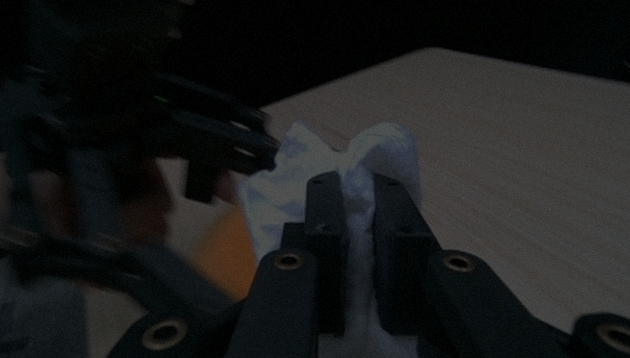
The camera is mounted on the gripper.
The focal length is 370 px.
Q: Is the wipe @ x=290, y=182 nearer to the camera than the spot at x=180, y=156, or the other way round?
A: Pretty sure it's the wipe @ x=290, y=182.
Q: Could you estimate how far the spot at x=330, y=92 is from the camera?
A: That's 55.4 cm.
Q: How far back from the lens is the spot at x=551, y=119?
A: About 39.6 cm.
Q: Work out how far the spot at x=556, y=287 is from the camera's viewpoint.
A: Roughly 22.7 cm from the viewpoint.
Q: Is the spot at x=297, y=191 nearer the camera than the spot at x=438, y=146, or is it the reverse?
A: It looks like the spot at x=297, y=191 is nearer.
